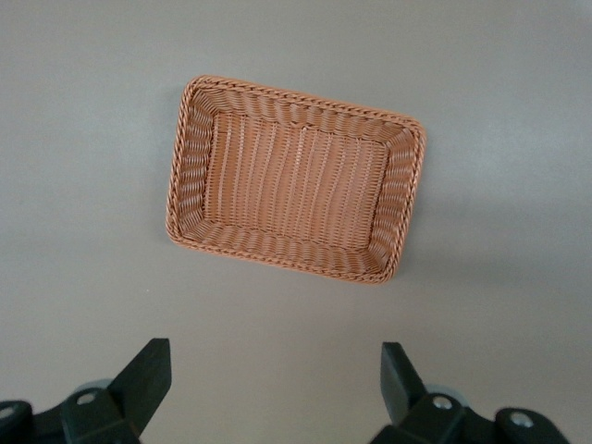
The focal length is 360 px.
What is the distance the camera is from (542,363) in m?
0.608

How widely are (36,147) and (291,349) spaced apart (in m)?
0.527

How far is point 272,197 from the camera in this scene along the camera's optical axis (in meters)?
0.568

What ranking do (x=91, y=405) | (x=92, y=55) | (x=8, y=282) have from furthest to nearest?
(x=8, y=282) > (x=92, y=55) > (x=91, y=405)

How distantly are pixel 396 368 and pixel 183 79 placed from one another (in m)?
0.544

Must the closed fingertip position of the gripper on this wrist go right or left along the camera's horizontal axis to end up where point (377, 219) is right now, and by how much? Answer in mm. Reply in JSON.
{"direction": "right", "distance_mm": 134}

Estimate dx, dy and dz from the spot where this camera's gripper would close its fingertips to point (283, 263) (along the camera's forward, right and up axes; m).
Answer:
(0.366, -0.012, 0.007)

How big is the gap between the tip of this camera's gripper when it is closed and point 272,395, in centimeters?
51.9

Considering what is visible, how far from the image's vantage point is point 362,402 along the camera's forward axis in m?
0.625

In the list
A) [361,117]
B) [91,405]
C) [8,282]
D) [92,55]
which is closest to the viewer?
[91,405]

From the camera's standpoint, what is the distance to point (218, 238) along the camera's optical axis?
54.8cm

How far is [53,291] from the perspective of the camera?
60.1 centimetres

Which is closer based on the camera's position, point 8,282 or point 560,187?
point 560,187

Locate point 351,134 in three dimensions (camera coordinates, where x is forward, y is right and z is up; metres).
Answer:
(0.544, 0.079, 0.139)

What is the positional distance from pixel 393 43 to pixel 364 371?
530 millimetres

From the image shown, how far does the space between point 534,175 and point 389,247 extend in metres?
0.263

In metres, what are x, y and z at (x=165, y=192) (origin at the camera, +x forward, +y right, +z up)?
(0.573, -0.214, 0.053)

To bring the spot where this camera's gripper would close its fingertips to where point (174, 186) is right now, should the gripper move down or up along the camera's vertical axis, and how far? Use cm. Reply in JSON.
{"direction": "up", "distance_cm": 11.9}

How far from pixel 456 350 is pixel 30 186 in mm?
754

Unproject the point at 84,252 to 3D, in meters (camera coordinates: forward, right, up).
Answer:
(0.590, -0.355, -0.043)

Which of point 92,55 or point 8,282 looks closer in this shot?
point 92,55

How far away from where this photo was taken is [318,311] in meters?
0.600

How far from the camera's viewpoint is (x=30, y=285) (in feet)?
1.968

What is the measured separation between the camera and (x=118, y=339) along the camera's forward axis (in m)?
0.613

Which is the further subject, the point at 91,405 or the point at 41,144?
the point at 41,144

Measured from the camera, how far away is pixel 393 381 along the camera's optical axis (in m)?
0.128

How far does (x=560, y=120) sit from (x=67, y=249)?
2.659ft
